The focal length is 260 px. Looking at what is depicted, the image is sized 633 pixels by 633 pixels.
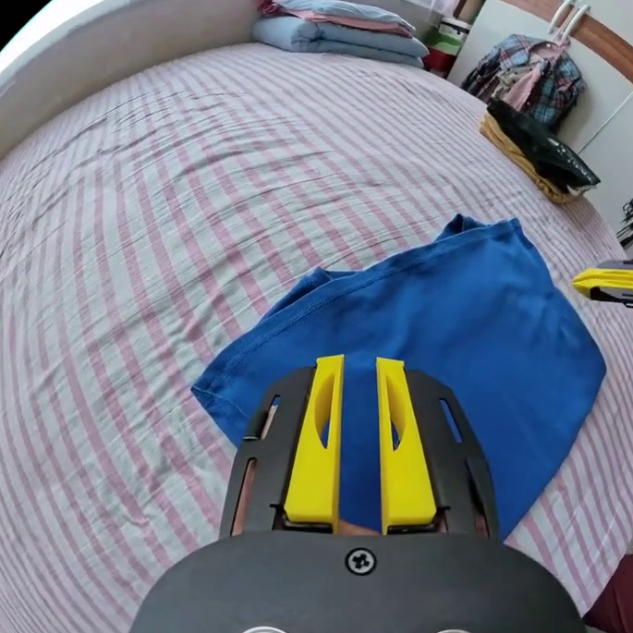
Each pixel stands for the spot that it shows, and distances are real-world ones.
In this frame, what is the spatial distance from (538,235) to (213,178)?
0.635 meters

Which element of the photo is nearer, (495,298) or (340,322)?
(340,322)

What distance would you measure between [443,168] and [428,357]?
1.375ft

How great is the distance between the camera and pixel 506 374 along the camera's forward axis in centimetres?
27.2

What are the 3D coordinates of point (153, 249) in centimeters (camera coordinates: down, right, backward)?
(-9.5, -21.5, -30.8)

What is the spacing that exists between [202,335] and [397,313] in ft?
0.720

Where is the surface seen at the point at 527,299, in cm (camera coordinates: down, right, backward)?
(-4.0, 33.1, -32.9)

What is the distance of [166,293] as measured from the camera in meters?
0.287

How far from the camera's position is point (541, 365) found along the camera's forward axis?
0.940 ft

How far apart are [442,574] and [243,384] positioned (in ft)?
0.745

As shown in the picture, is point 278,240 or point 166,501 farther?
point 278,240

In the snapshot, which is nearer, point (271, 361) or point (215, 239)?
point (271, 361)

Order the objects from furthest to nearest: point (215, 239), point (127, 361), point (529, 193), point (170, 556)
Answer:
point (529, 193) > point (215, 239) > point (127, 361) > point (170, 556)

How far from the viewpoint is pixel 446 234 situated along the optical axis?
1.170 feet

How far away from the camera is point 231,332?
27.9 centimetres

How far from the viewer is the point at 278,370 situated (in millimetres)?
244

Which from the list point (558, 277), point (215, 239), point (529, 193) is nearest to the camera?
point (215, 239)

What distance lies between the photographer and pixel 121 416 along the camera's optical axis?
0.225m

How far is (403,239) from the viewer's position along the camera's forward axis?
34.6 cm

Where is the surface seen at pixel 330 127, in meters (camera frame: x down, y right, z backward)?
(-0.384, 0.016, -0.460)

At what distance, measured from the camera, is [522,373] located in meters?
0.275

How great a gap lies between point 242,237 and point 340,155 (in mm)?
242

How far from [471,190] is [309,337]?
0.456 metres
